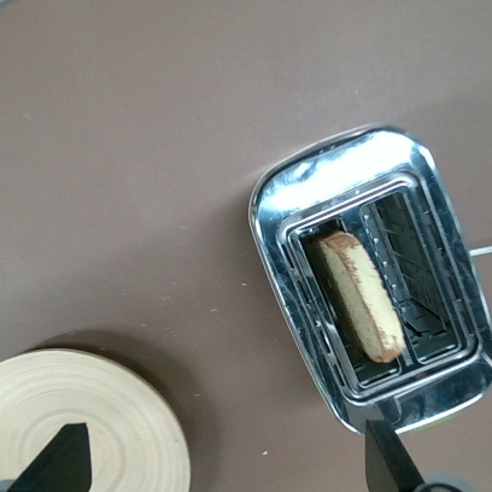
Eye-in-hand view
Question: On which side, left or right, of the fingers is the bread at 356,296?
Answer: Right

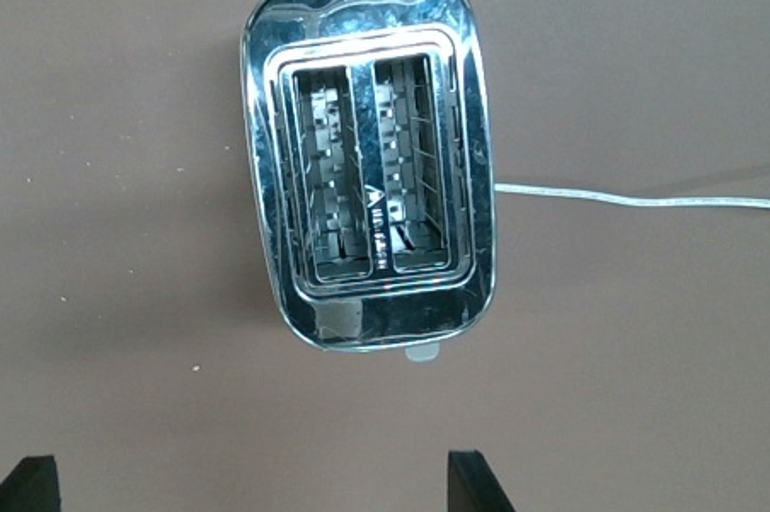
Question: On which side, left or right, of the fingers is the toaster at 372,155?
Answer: Right

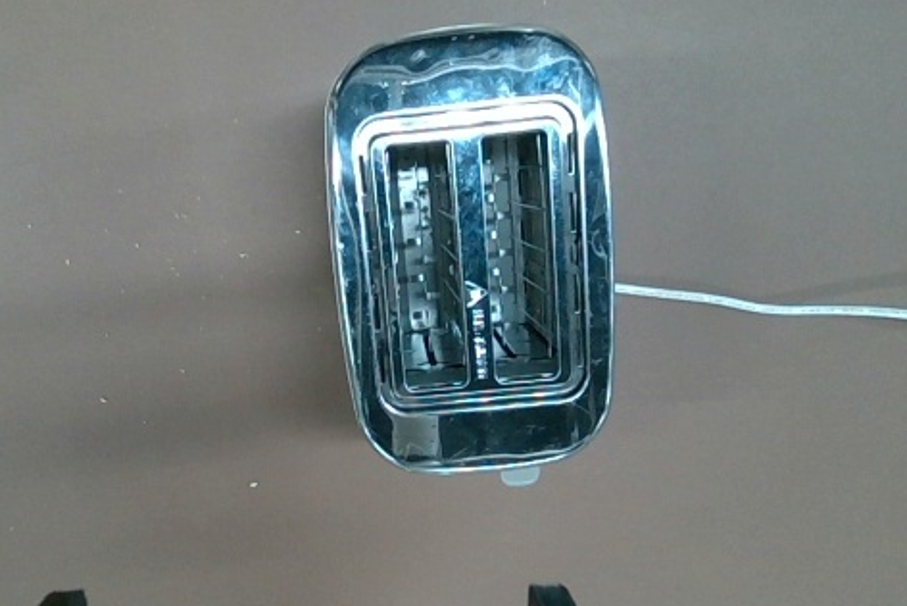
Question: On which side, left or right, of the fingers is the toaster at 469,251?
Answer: Right

